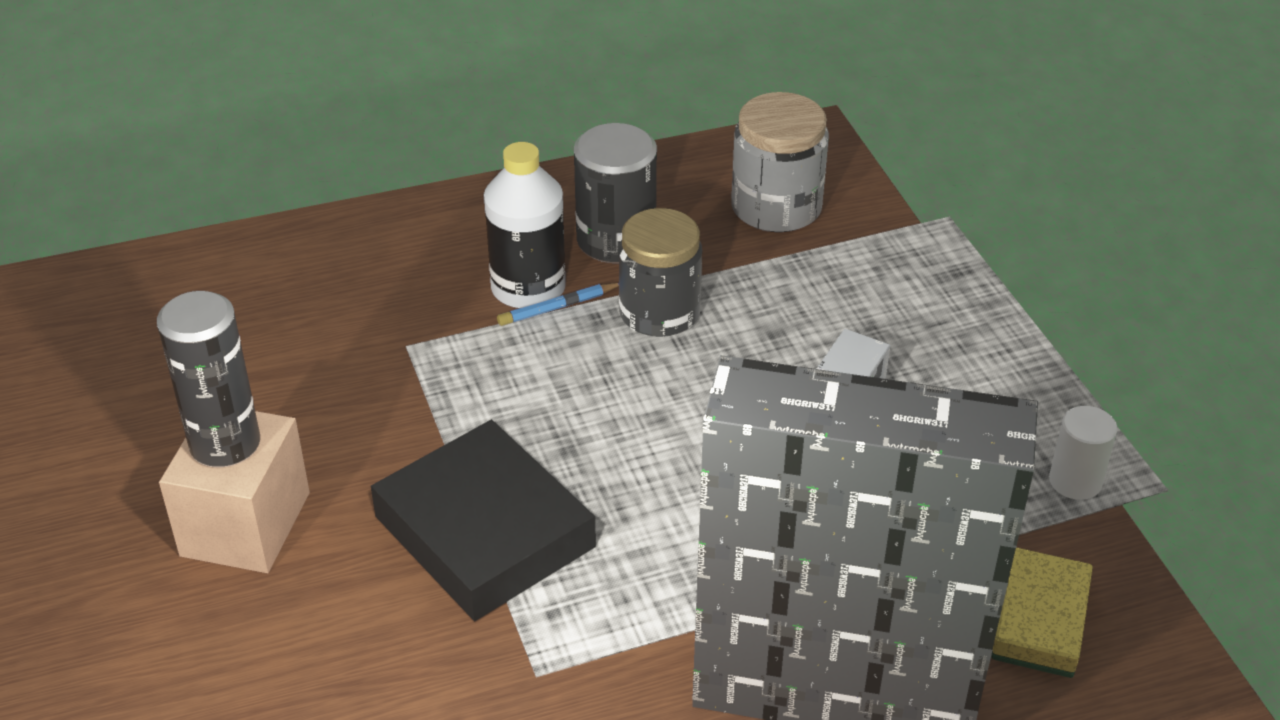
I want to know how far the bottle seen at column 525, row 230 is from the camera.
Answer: Approx. 147 cm.
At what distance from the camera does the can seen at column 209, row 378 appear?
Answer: Approx. 121 cm.
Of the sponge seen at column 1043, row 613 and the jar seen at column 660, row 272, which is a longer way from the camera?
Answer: The jar.
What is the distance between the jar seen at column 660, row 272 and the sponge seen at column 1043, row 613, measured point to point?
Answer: Approx. 43 cm.
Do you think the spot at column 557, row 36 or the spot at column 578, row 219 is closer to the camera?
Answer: The spot at column 578, row 219.
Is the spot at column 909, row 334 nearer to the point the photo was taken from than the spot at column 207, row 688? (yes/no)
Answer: No.
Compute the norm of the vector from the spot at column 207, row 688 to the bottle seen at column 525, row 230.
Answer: Approx. 47 cm.
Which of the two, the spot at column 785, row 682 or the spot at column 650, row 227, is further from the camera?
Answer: The spot at column 650, row 227.
